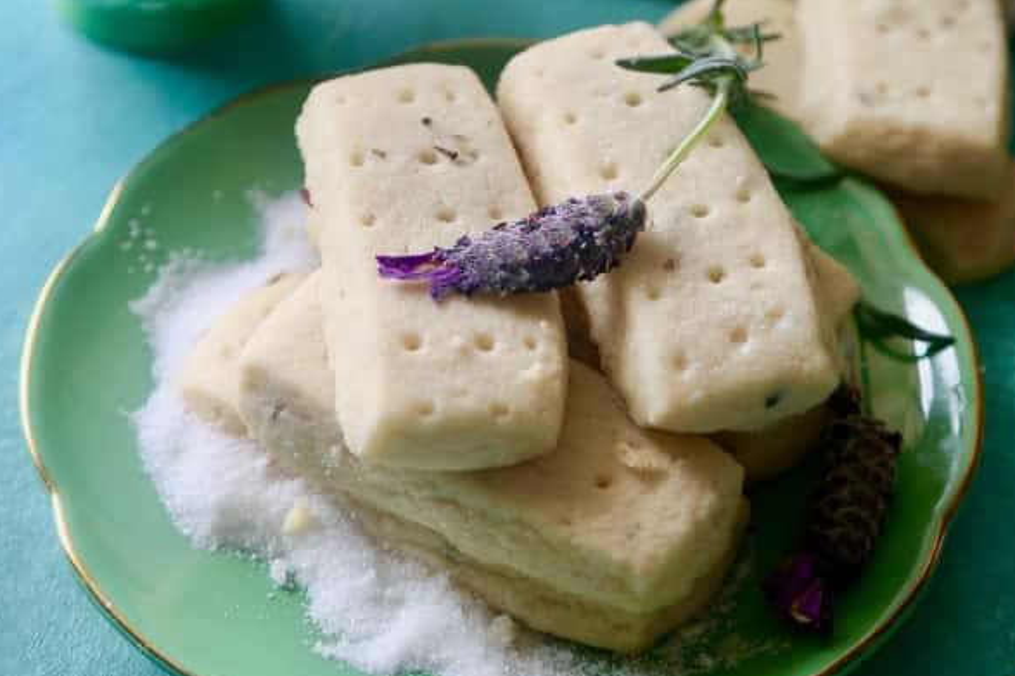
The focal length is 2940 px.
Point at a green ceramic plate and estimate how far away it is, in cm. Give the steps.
Pixel: (275, 635)
Edge pixels: (28, 422), (938, 550)
Span in the image = sqrt((938 - 28)^2 + (550 - 422)^2) = 919 px
True span: about 14.9 cm
Depth = focal length * true span / span in the image = 2940 * 14.9 / 919 = 47.7 cm
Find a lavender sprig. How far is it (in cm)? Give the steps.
Pixel: (588, 215)
Edge pixels: (436, 299), (761, 42)
Span in the image = sqrt((761 - 436)^2 + (299 - 42)^2) = 414 px
True span: about 6.5 cm
Depth = focal length * true span / span in the image = 2940 * 6.5 / 414 = 46.2 cm
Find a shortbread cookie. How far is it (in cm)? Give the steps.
Pixel: (533, 516)
Edge pixels: (241, 393), (723, 573)
Span in the image = sqrt((723 - 241)^2 + (573 - 393)^2) = 515 px
True span: about 8.1 cm
Depth = focal length * true span / span in the image = 2940 * 8.1 / 515 = 46.2 cm
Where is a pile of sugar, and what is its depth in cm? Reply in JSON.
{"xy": [351, 566], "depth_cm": 47.2}
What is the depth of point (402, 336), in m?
0.45
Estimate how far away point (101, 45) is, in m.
0.58
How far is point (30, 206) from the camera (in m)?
0.55
